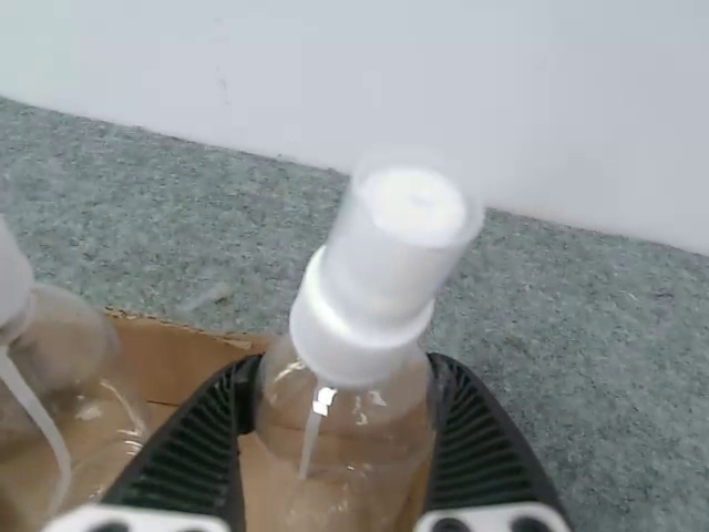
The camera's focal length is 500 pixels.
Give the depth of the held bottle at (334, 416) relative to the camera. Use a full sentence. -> The held bottle at (334, 416) is at a depth of 4.1 in.
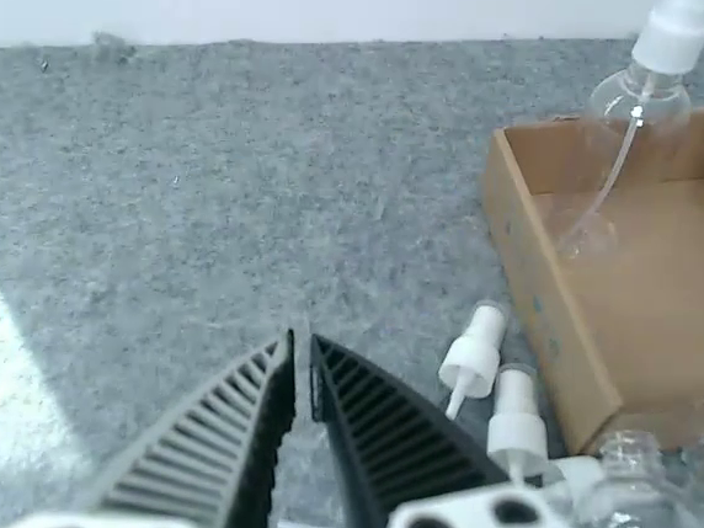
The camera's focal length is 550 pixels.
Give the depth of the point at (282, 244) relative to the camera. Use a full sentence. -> The point at (282, 244) is at a depth of 11.7 in.
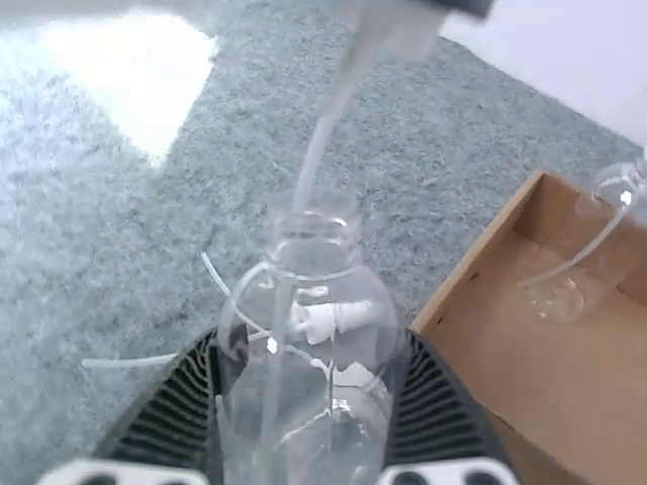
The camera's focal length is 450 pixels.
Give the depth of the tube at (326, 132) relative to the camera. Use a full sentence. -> The tube at (326, 132) is at a depth of 13.5 in.
